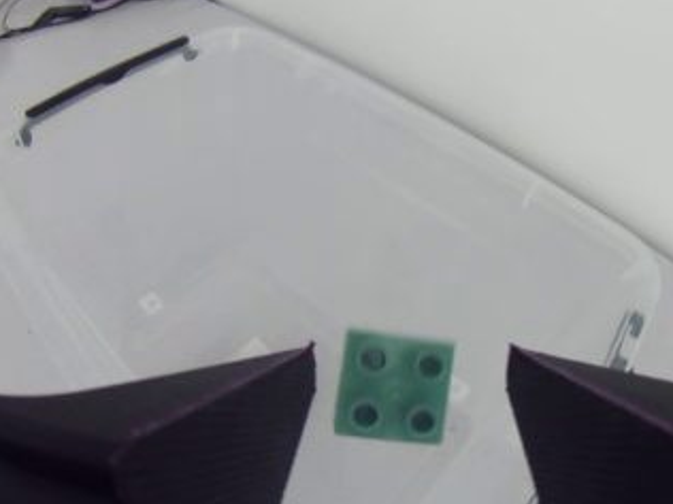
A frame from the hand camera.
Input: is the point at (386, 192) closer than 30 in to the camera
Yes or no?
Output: Yes
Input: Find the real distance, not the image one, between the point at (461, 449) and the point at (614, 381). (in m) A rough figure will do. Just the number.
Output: 0.24
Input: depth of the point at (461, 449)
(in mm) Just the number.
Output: 292
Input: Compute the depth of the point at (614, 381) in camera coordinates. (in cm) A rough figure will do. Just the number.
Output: 8
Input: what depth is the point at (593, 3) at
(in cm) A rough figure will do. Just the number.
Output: 35
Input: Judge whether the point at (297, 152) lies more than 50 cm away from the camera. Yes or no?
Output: No
